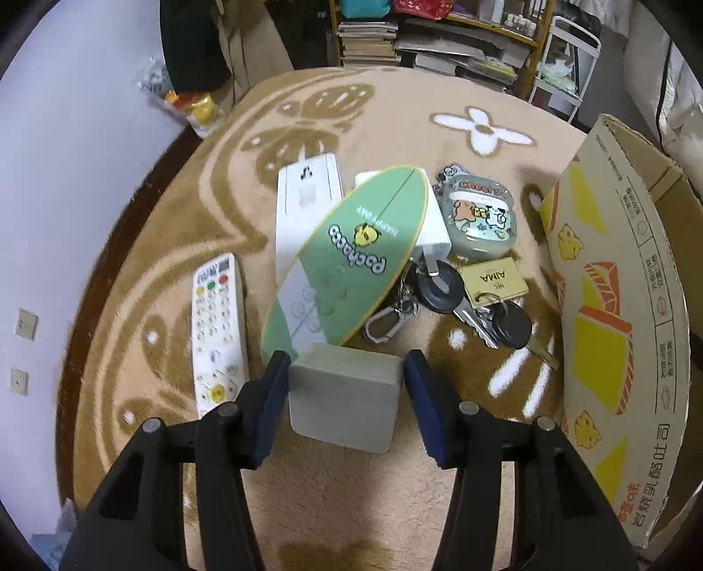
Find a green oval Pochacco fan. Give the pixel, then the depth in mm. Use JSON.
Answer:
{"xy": [351, 259], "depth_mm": 147}

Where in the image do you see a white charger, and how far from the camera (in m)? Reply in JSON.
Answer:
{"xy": [433, 233], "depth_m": 0.153}

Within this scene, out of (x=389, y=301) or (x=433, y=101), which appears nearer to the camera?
(x=389, y=301)

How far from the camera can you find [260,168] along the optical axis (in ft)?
0.773

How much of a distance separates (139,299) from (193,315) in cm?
8.1

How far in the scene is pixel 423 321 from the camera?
16.3 cm

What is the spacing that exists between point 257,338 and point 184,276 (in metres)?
0.094

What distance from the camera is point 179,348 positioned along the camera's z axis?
177 millimetres

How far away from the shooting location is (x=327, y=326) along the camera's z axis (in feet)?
0.488

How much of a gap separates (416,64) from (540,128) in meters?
0.742

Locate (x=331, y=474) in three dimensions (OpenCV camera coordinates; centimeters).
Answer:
(-1.0, 11.1, 13.3)

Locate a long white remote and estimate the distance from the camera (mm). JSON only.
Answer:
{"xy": [218, 329], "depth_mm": 163}

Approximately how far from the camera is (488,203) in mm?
160

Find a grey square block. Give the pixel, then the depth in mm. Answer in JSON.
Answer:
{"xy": [345, 395], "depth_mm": 106}

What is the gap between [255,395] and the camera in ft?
0.276

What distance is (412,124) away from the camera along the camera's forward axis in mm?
231

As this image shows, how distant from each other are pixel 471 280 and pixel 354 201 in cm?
8.9

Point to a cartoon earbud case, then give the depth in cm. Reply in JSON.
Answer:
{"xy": [479, 217], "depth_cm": 15.7}

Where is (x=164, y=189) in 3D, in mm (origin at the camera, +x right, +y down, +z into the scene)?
(-740, -390, 860)

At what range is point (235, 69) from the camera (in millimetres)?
638

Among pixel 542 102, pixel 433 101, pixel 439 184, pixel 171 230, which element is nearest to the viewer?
pixel 439 184

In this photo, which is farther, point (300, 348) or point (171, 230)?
point (171, 230)
